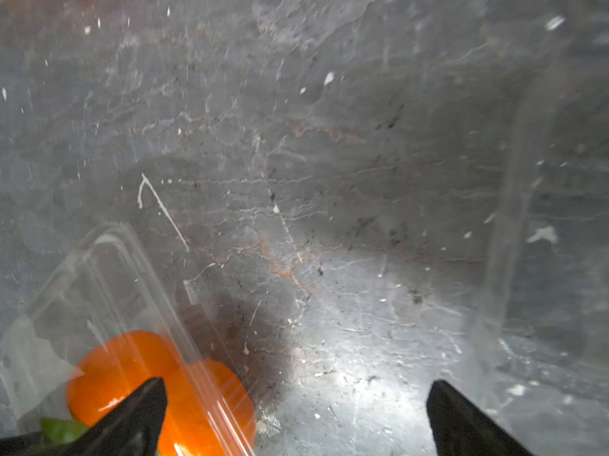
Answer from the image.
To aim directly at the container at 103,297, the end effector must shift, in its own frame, down.
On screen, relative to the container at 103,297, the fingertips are lower.
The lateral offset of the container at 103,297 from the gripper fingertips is 168 mm left.
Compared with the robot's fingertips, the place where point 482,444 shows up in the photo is lower.
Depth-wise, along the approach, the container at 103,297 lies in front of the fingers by 118 mm.
